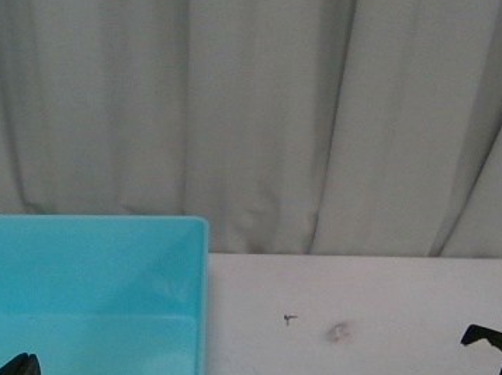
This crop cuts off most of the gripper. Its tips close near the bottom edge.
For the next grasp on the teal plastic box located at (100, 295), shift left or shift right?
left
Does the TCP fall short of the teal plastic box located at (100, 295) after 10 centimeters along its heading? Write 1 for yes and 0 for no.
1
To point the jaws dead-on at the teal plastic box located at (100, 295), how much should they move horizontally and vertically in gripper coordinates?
10.4 centimeters left, 22.5 centimeters down
